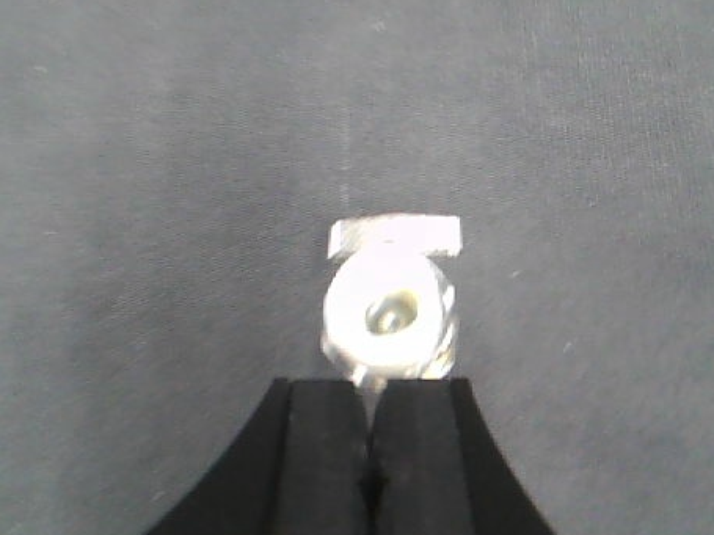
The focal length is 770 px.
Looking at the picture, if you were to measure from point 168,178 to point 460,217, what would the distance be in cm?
14.0

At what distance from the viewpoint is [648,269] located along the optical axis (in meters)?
0.322

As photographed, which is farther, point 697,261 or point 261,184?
point 261,184

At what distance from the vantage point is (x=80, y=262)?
0.362m

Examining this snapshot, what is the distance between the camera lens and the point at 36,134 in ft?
1.254

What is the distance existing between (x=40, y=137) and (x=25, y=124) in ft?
0.036

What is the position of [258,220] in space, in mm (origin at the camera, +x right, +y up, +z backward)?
(-46, 22, -358)

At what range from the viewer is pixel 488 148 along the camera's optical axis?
13.70 inches

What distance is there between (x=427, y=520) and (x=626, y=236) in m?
0.269

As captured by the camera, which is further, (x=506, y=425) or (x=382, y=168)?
(x=382, y=168)

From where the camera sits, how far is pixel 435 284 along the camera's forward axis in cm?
25.0

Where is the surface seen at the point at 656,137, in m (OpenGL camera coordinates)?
(0.131, 0.057, -0.335)

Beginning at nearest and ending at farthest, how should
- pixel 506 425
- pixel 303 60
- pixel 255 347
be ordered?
pixel 506 425 < pixel 255 347 < pixel 303 60

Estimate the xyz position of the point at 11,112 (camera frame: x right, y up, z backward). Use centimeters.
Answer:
(-17.4, 7.9, -38.8)

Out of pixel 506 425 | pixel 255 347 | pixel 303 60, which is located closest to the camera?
pixel 506 425

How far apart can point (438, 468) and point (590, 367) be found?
0.242 meters

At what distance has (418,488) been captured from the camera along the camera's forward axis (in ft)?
0.289

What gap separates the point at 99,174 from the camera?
37.3 cm

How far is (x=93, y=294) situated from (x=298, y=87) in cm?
13.7

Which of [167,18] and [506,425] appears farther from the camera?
[167,18]

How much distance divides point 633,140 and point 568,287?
2.85 inches

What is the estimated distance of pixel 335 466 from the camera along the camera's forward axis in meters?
0.094

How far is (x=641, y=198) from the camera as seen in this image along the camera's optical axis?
329mm
